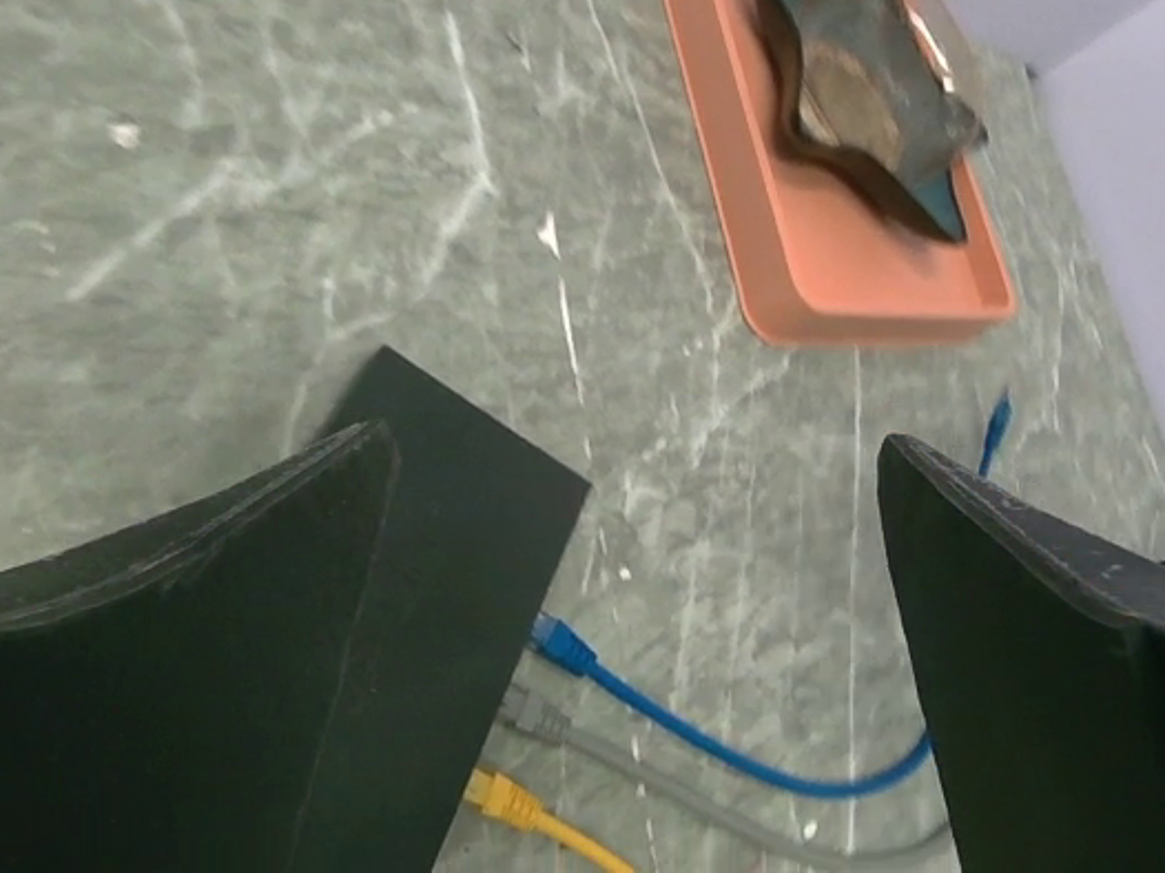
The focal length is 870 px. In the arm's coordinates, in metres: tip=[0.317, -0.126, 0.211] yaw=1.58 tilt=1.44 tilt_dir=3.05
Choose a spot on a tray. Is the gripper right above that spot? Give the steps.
Tray: pixel (829, 273)
Spot straight below the gripper: (300, 635)
Error right in the image ≈ 0.251 m
Error up in the image ≈ 0.239 m
Image right, in the arm's axes = (cos(yaw), sin(yaw)) = (cos(1.58), sin(1.58)) = (-0.009, 1.000)
Image up, in the arm's axes = (-sin(yaw), cos(yaw)) = (-1.000, -0.009)
Move = error right × image right + error up × image up = 0.251 × (-0.009, 1.000) + 0.239 × (-1.000, -0.009) = (-0.241, 0.249) m
Goal = tip + move = (0.317, -0.126) + (-0.241, 0.249) = (0.076, 0.123) m
Length of the move = √((-0.241)² + 0.249²) = 0.347 m
Lined up (within 0.02 m)? 0.347 ≥ 0.02, so no
